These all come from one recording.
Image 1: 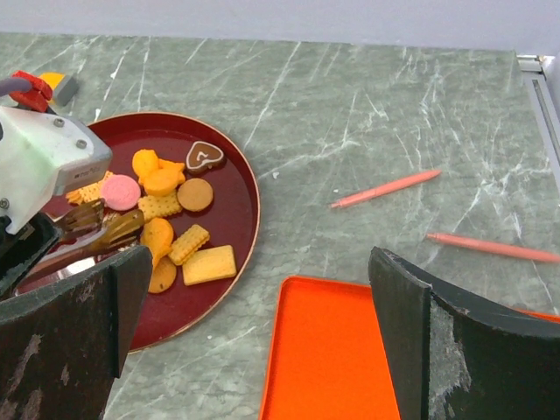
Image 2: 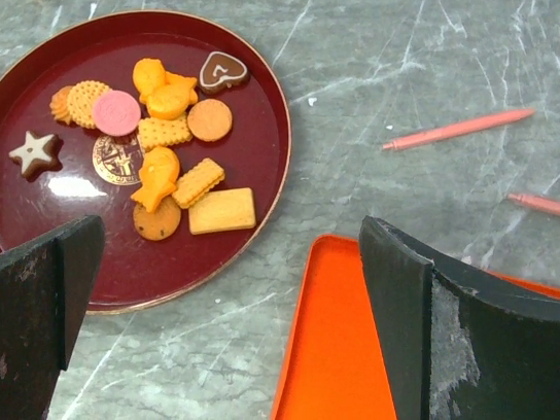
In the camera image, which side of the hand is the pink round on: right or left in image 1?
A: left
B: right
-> A
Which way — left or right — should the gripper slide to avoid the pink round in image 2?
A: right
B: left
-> A
